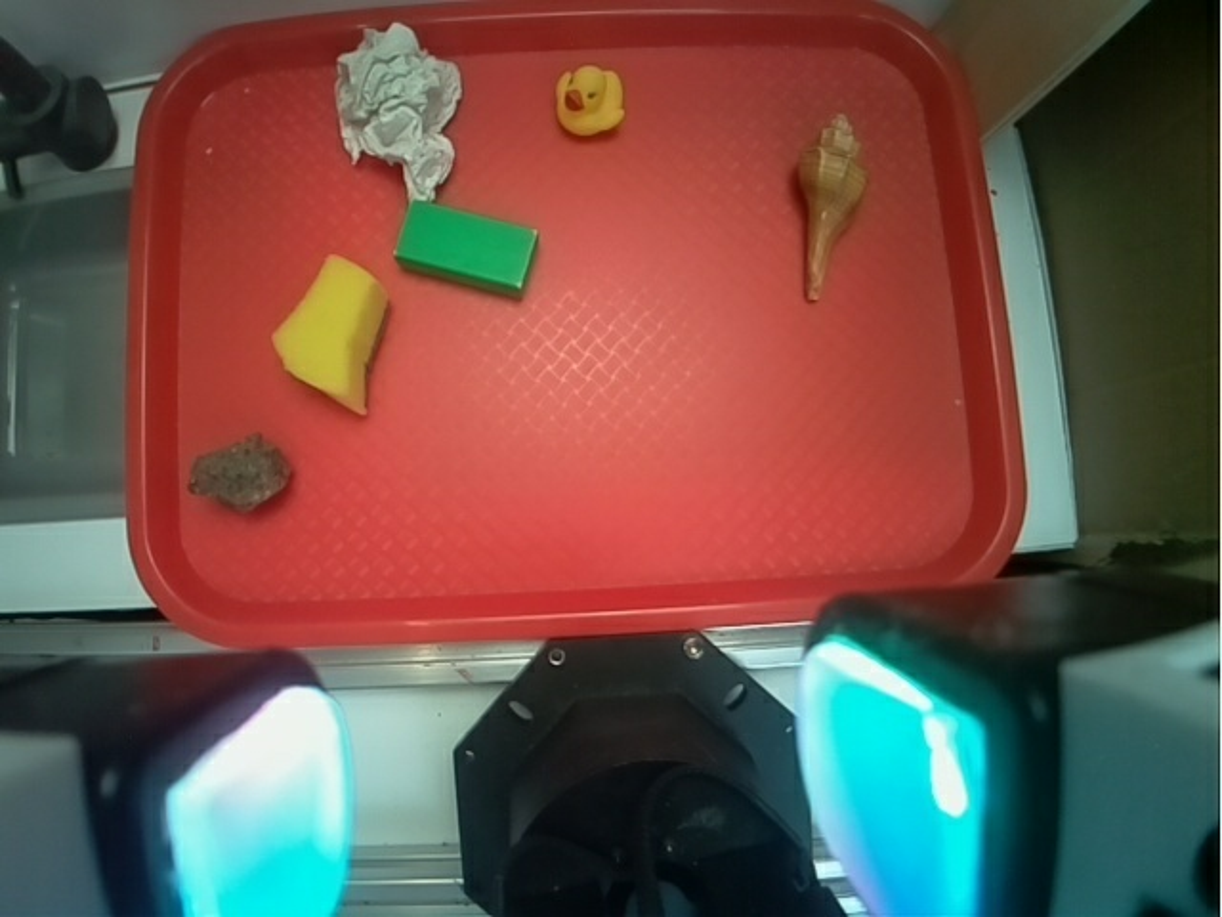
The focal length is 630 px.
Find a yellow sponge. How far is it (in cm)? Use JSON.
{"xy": [335, 335], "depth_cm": 27.1}
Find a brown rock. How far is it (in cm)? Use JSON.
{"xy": [241, 472], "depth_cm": 27.7}
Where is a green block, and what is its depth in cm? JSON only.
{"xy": [468, 251], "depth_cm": 28.8}
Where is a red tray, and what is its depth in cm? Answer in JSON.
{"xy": [575, 575], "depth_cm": 29.0}
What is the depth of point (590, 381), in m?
0.30
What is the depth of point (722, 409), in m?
0.30
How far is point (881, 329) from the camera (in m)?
0.30
